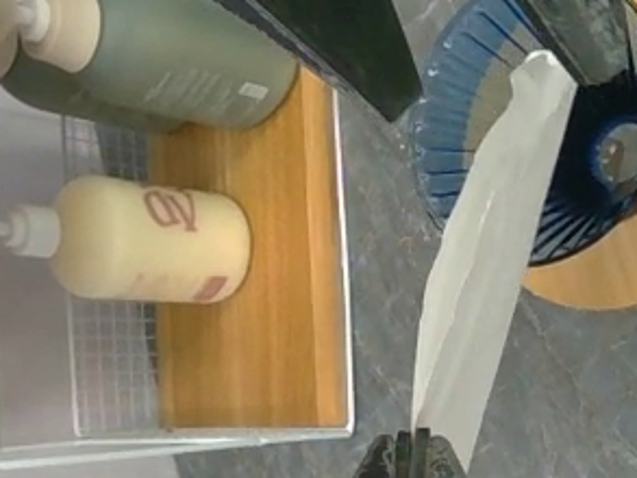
The cream bottle at <140, 242> less wide than 5 inches? True or false?
true
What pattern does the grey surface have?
It has a mottled, stone-like pattern with lighter veins.
how long is the thing, the cream bottle at <140, 242>
Round it.
6 inches
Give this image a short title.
White strip beside pump bottles
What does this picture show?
Dark gripper jaws are near a strip of thin white material by a ribbed blue object, beside a rack with a wood-look base holding pump bottles, all on a grey surface.
